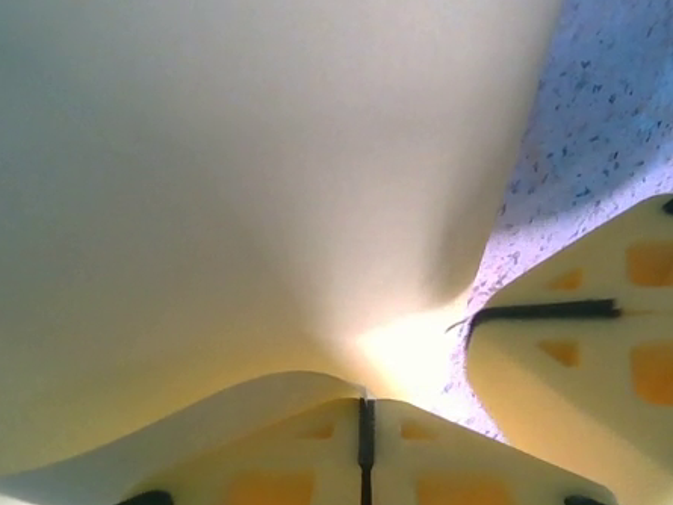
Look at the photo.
Using depth, how far is pixel column 413, row 153 from the paper located at column 207, row 108? (in m) 0.037
Is the paper located at column 207, row 108 or is pixel column 413, row 153 the farther one from the camera? pixel column 413, row 153
Pixel column 635, row 64: less than 0.3 meters from camera? True or false? True
Give me the depth of pixel column 404, row 144. (in m) 0.091
